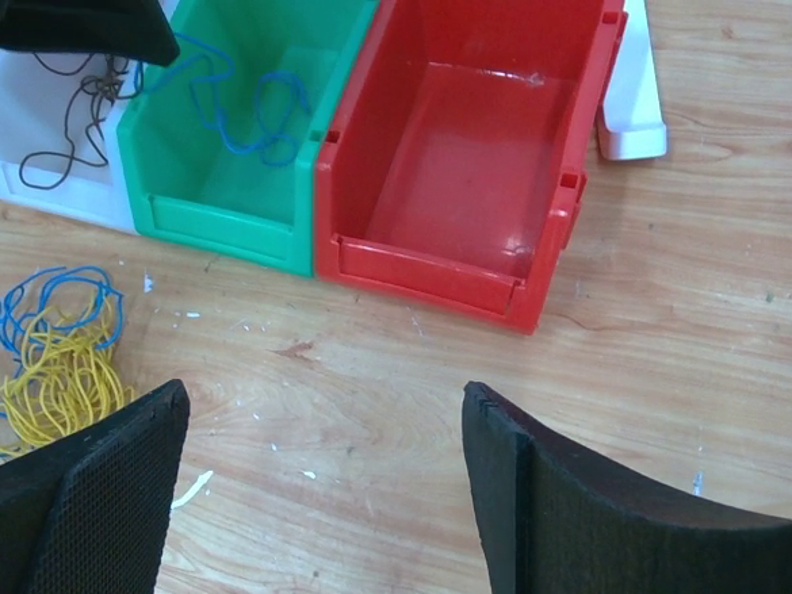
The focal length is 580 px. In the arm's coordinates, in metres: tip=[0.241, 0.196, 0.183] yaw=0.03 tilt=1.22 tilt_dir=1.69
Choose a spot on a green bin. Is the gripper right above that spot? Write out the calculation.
Green bin: pixel (245, 217)
Spot straight below the gripper: (414, 467)
Gap right in the picture ~ -0.082 m
Gap up in the picture ~ 0.133 m
Picture right, in the arm's axes = (cos(yaw), sin(yaw)) = (cos(0.03), sin(0.03)) = (1.000, 0.030)
Picture up, in the arm's axes = (-sin(yaw), cos(yaw)) = (-0.030, 1.000)
Move = gap right * picture right + gap up * picture up = -0.082 * (1.000, 0.030) + 0.133 * (-0.030, 1.000) = (-0.086, 0.131) m
Goal = tip + move = (0.241, 0.196) + (-0.086, 0.131) = (0.155, 0.327) m
Distance to move = sqrt((-0.086)**2 + 0.131**2) = 0.157 m
Lined up (within 0.02 m)? 0.157 >= 0.02, so no
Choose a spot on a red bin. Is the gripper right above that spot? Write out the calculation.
Red bin: pixel (452, 156)
Spot straight below the gripper: (414, 467)
Gap right in the picture ~ 0.032 m
Gap up in the picture ~ 0.183 m
Picture right, in the arm's axes = (cos(yaw), sin(yaw)) = (cos(0.03), sin(0.03)) = (1.000, 0.030)
Picture up, in the arm's axes = (-sin(yaw), cos(yaw)) = (-0.030, 1.000)
Move = gap right * picture right + gap up * picture up = 0.032 * (1.000, 0.030) + 0.183 * (-0.030, 1.000) = (0.027, 0.184) m
Goal = tip + move = (0.241, 0.196) + (0.027, 0.184) = (0.268, 0.380) m
Distance to move = sqrt(0.027**2 + 0.184**2) = 0.186 m
Lined up (within 0.02 m)? 0.186 >= 0.02, so no
